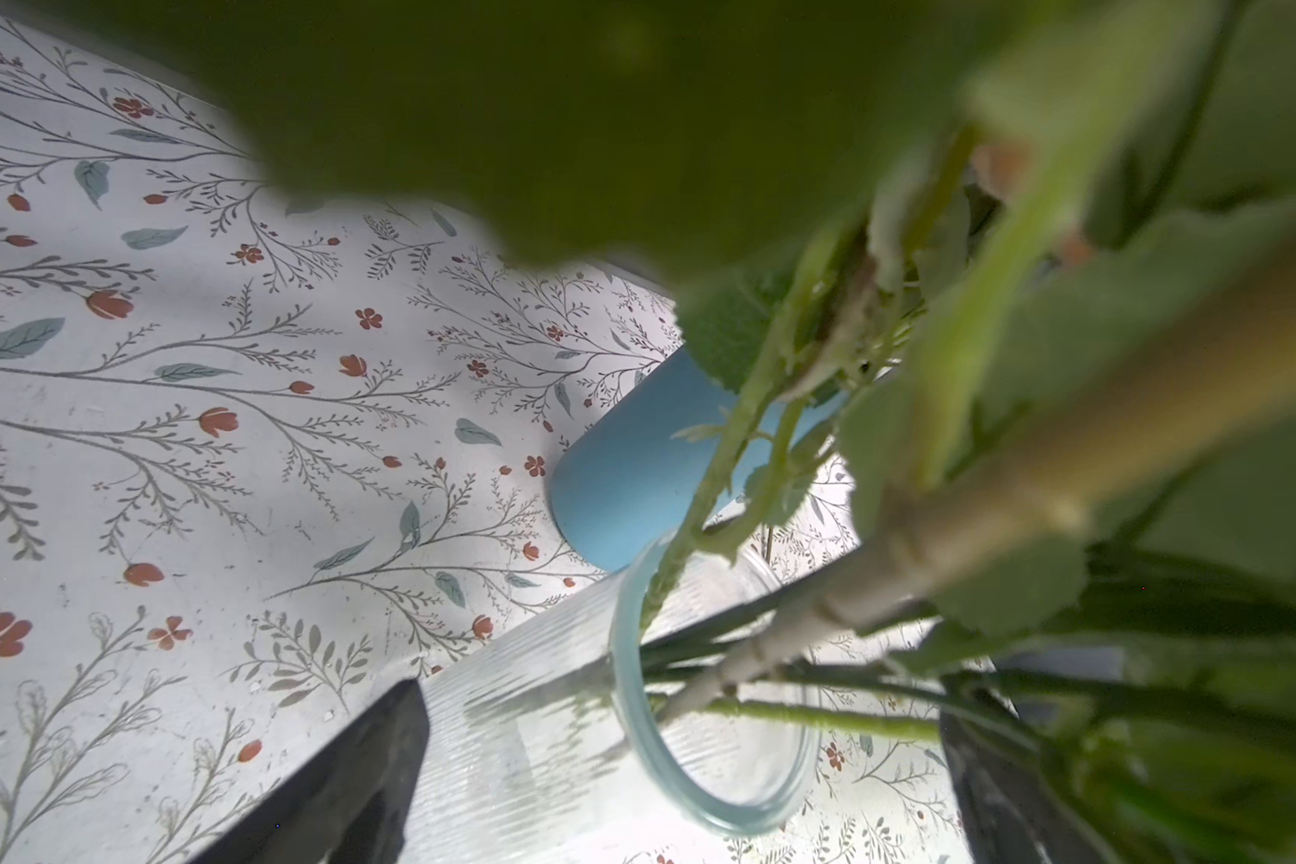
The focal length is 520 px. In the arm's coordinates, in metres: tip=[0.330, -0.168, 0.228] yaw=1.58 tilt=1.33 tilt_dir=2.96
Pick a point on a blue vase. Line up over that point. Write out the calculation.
Blue vase: pixel (627, 478)
Spot straight below the gripper: (677, 709)
Gap right in the picture ≈ 0.062 m, after correcting for the viewing angle (in raw pixels, the point is left of the landing spot)
Gap up in the picture ≈ 0.162 m
Picture right, in the arm's axes = (cos(yaw), sin(yaw)) = (cos(1.58), sin(1.58)) = (-0.009, 1.000)
Picture up, in the arm's axes = (-sin(yaw), cos(yaw)) = (-1.000, -0.009)
Move = gap right * picture right + gap up * picture up = 0.062 * (-0.009, 1.000) + 0.162 * (-1.000, -0.009) = (-0.163, 0.061) m
Target = tip + move = (0.330, -0.168) + (-0.163, 0.061) = (0.167, -0.107) m
Length of the move = sqrt((-0.163)^2 + 0.061^2) = 0.174 m
Lined up to begin with (within 0.02 m)? 0.174 >= 0.02, so no
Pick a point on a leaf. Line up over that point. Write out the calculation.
Leaf: pixel (468, 430)
Spot straight below the gripper: (677, 709)
Gap right in the picture ≈ -0.019 m
Gap up in the picture ≈ 0.211 m
Picture right, in the arm's axes = (cos(yaw), sin(yaw)) = (cos(1.58), sin(1.58)) = (-0.009, 1.000)
Picture up, in the arm's axes = (-sin(yaw), cos(yaw)) = (-1.000, -0.009)
Move = gap right * picture right + gap up * picture up = -0.019 * (-0.009, 1.000) + 0.211 * (-1.000, -0.009) = (-0.211, -0.021) m
Target = tip + move = (0.330, -0.168) + (-0.211, -0.021) = (0.119, -0.189) m
Length of the move = sqrt((-0.211)^2 + (-0.021)^2) = 0.212 m
Lined up to begin with (within 0.02 m)? 0.212 >= 0.02, so no
